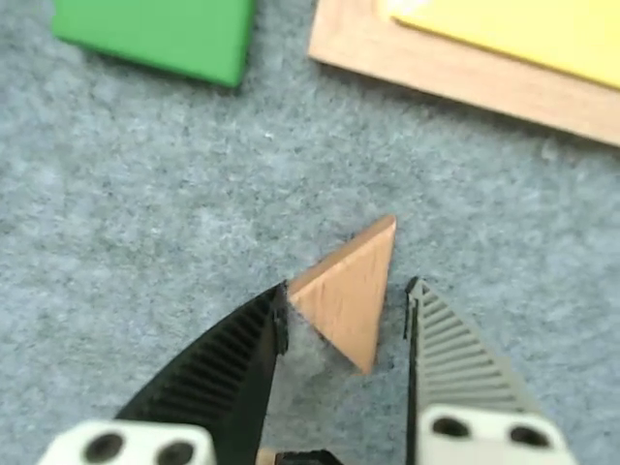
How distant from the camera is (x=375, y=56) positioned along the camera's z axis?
8.2 cm

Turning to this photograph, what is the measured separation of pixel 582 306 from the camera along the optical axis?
119 mm

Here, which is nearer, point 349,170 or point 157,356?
point 349,170

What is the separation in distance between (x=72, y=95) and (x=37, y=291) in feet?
0.196

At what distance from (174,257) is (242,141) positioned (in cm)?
3.7

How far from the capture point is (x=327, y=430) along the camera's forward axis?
14.5cm

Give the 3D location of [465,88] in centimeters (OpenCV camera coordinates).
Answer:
(3.0, -2.8, 8.5)

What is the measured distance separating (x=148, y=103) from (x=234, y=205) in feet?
0.097

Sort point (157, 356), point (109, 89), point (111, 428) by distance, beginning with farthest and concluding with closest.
point (157, 356)
point (109, 89)
point (111, 428)

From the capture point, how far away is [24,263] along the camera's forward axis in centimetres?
11.9

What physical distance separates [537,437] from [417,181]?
2.23 inches

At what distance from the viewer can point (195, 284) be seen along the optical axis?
0.388 ft

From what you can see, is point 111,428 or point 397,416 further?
point 397,416

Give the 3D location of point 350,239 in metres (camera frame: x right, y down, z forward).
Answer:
(0.010, 0.002, 0.111)

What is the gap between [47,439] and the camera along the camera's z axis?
15.3 cm

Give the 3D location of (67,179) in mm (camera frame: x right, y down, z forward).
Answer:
(-58, -13, 105)

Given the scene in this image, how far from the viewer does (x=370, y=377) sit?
0.440ft

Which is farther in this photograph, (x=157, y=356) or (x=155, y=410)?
(x=157, y=356)

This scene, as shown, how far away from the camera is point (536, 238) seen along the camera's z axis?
0.109 m

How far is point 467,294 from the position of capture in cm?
11.8

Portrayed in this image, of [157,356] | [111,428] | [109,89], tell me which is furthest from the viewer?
[157,356]

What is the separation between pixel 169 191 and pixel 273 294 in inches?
1.48

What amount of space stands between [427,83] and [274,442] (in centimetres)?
12.3
